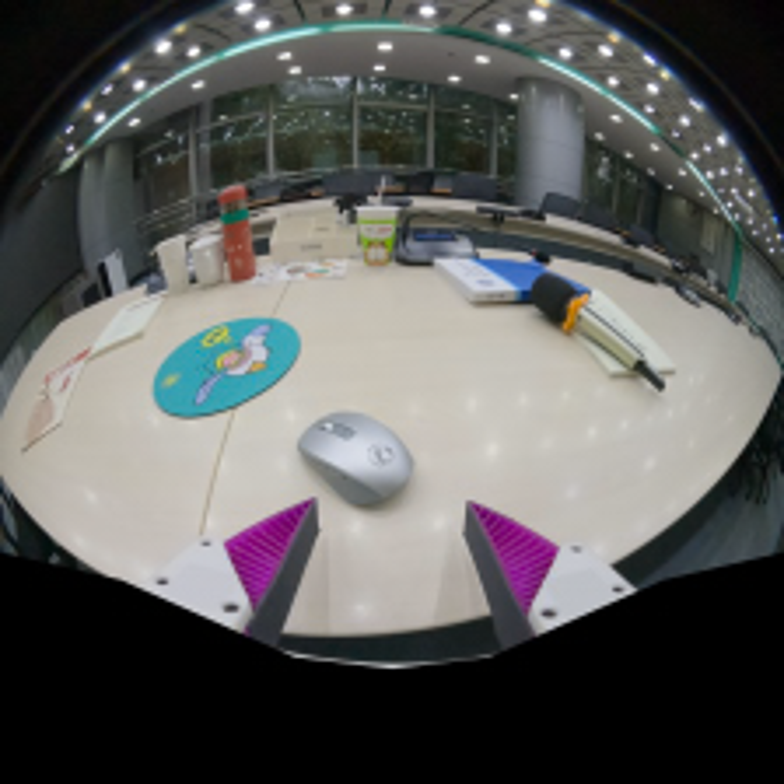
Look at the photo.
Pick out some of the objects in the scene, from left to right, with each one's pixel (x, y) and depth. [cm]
1. white paper cup: [173, 253], 51.8 cm
2. white paper cup: [208, 253], 53.7 cm
3. teal round mouse pad: [218, 369], 34.5 cm
4. red bottle: [239, 253], 56.4 cm
5. paper card: [264, 271], 64.2 cm
6. paper card: [327, 267], 63.4 cm
7. silver computer mouse: [358, 456], 21.5 cm
8. green and white cup: [376, 225], 55.6 cm
9. black conference phone: [421, 246], 64.8 cm
10. blue and white book: [509, 281], 51.8 cm
11. black microphone: [554, 295], 41.6 cm
12. open notebook: [600, 302], 52.4 cm

